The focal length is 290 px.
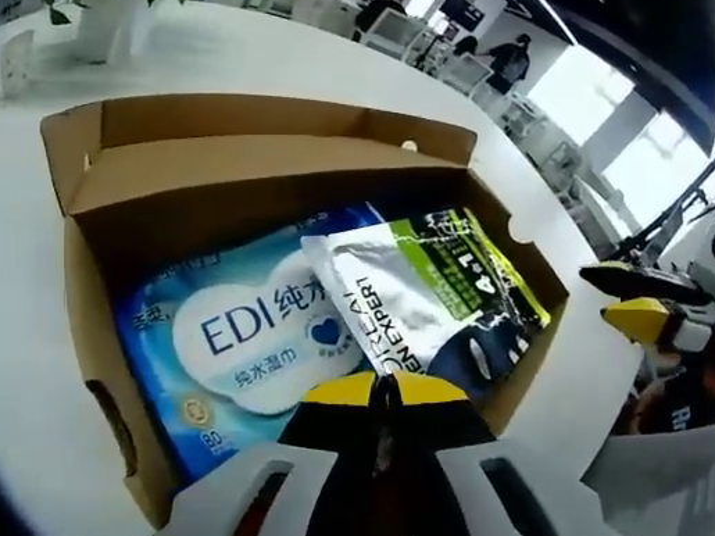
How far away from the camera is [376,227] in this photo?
0.548 ft

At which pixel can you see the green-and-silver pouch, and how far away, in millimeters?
(421, 295), 153 millimeters

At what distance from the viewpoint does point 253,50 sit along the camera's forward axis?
0.407m

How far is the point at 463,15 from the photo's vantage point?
8.184ft

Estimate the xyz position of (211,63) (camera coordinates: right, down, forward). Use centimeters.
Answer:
(-23.5, -30.2, 32.7)

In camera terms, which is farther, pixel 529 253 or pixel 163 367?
pixel 529 253

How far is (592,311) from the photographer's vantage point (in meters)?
0.426

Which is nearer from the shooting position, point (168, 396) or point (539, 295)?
point (168, 396)

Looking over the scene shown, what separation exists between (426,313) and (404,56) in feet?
9.735

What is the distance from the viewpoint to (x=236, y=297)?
14.1 centimetres

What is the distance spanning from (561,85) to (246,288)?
6186 mm

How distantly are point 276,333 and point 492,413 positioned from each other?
115 millimetres

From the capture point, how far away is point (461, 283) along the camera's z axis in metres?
0.168

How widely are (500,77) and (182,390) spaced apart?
3869 millimetres

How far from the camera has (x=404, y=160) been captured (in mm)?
213

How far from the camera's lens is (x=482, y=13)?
2.446 metres

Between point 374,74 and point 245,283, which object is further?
point 374,74

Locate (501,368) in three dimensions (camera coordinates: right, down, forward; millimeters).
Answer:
(80, 59, 146)
